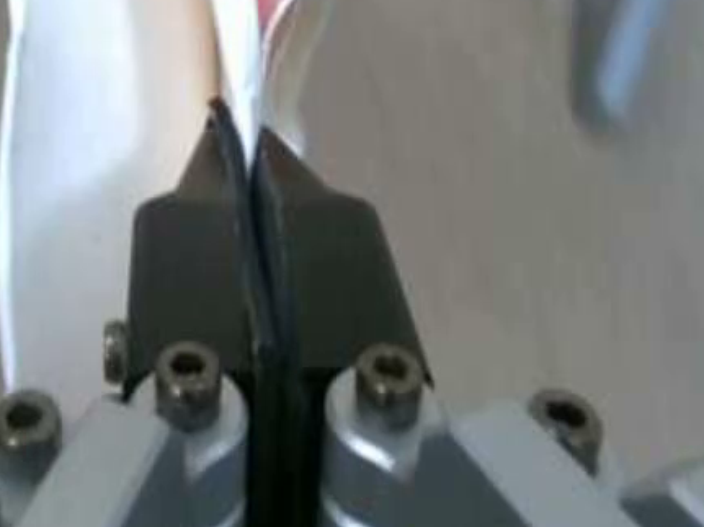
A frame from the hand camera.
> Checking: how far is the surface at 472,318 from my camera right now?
60.1 centimetres.
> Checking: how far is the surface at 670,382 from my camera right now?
67.2 centimetres.
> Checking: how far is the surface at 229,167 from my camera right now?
13.0 centimetres.
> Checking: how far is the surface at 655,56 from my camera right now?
84.0 centimetres.
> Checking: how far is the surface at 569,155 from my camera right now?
72.1 centimetres.
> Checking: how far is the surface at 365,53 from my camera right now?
65.1 centimetres.
